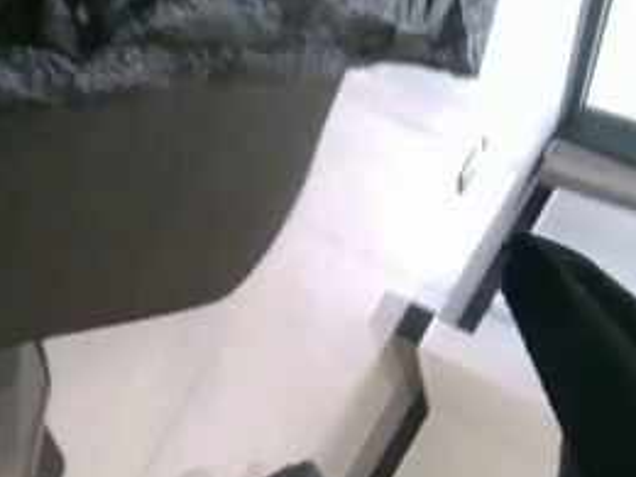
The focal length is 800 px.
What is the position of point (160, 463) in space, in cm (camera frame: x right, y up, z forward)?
(-29.2, -41.9, 144.6)

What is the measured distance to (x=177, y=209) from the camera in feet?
0.72

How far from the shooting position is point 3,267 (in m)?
0.17

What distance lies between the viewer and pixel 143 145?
0.609 ft

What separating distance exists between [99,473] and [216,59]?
1223 millimetres

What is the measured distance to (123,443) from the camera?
129.6 cm

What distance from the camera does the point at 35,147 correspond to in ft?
0.49

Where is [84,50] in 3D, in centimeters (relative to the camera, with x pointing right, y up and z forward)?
(-3.8, 3.1, 12.6)

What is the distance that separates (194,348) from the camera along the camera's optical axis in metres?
1.39

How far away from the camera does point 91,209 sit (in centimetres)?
18.1

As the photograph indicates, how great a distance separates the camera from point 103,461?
4.157 feet

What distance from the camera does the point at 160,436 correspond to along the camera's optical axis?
1405 millimetres

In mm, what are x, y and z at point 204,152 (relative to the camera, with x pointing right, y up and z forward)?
(-31, 23, 214)
